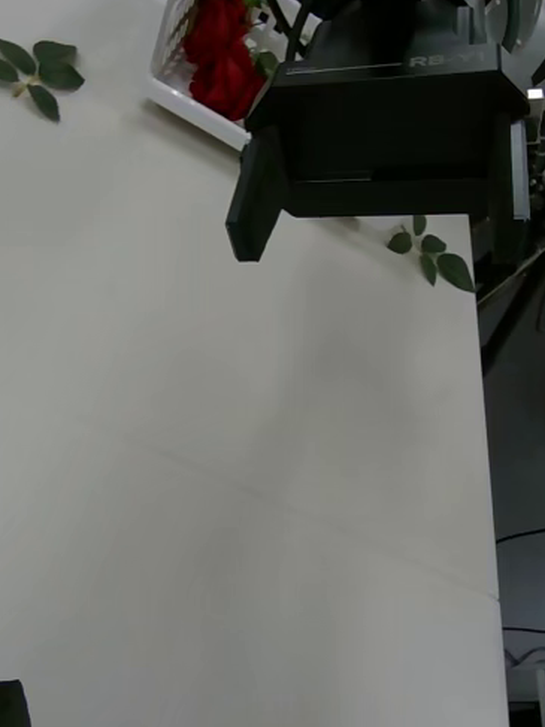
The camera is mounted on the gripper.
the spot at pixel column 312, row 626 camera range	416 mm
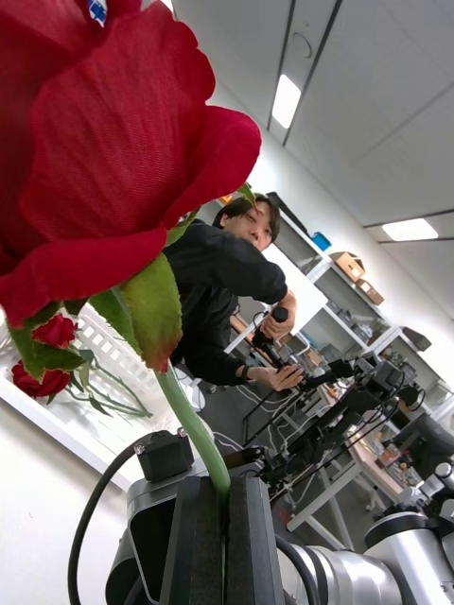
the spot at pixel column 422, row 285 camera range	5443 mm
